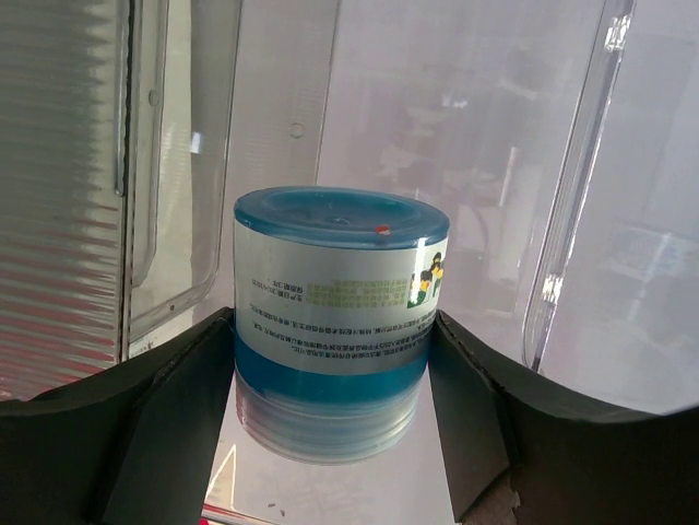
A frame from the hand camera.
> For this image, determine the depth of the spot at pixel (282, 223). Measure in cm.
10 cm
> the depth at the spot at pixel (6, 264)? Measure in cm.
13 cm
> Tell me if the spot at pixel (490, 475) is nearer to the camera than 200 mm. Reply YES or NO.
YES
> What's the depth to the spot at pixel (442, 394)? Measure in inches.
5 in
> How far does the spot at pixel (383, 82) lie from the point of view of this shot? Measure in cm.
26 cm
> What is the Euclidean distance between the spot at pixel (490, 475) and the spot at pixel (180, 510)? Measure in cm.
7 cm
